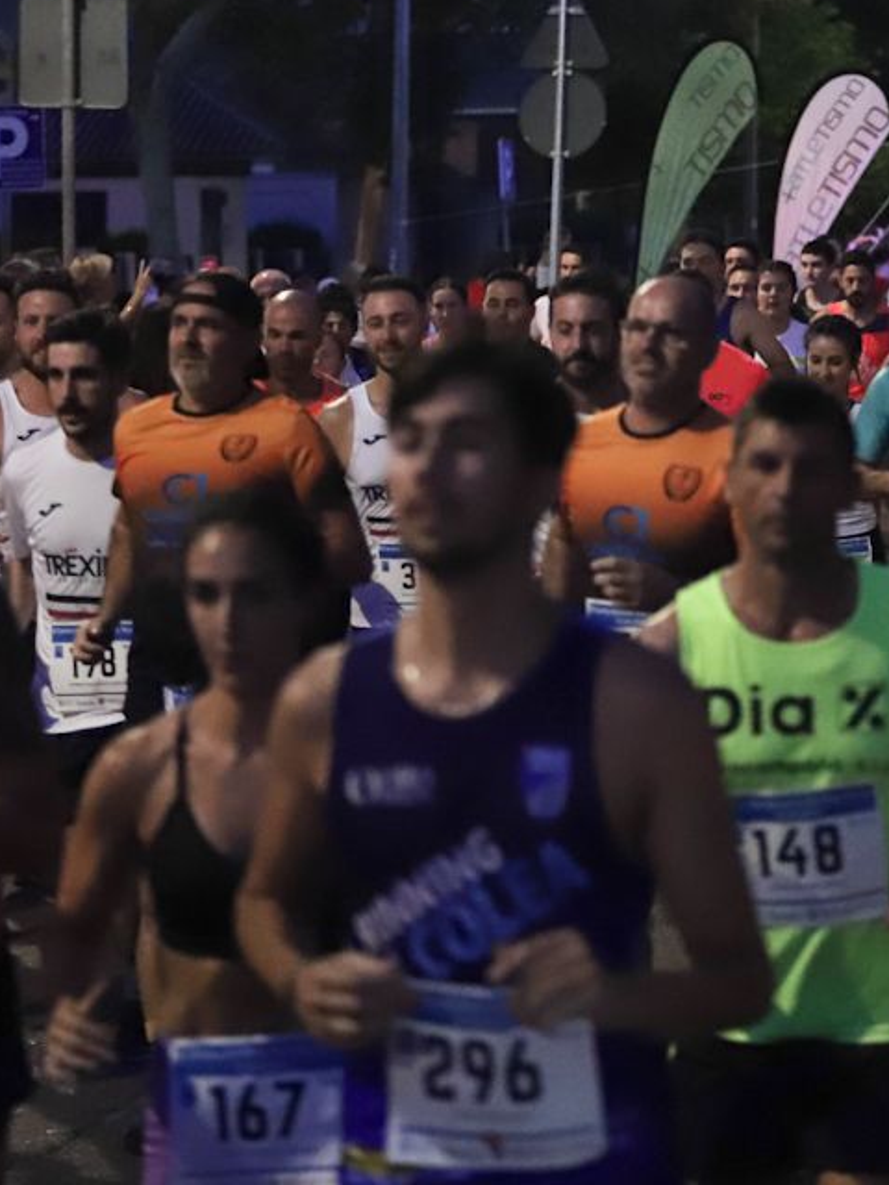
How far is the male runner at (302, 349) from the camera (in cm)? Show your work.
Opposite edges: (283, 289), (314, 411)
Actual size ≈ 35.0 cm
Size in the image = √((314 − 283)² + (411 − 289)²) = 126 px
Focal length ≈ 3670 px
Distance from the camera = focal length × actual size ÷ size in the image = 3670 × 35.0 ÷ 126 = 1019.4 cm
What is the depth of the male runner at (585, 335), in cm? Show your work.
Opposite edges: (585, 271), (585, 415)
Actual size ≈ 35.9 cm
Size in the image = 415 − 271 = 144 px
Distance from the camera = focal length × actual size ÷ size in the image = 3670 × 35.9 ÷ 144 = 915.0 cm
